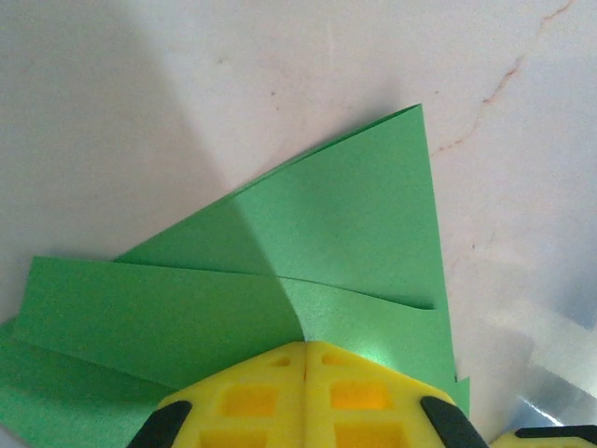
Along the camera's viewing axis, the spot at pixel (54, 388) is 65 millimetres out.
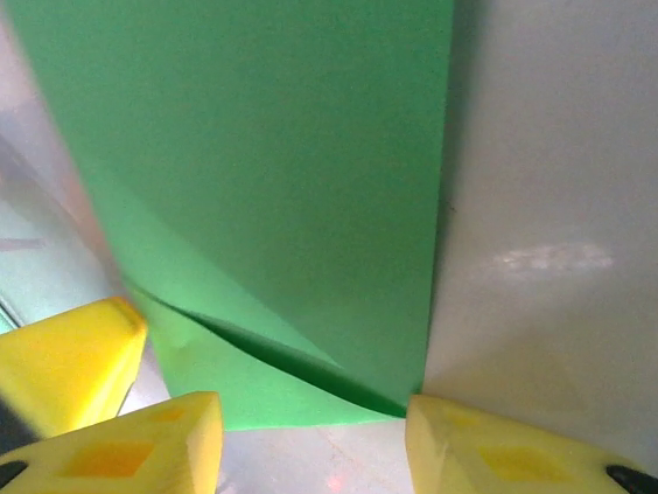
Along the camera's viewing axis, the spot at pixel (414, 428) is 88 millimetres out.
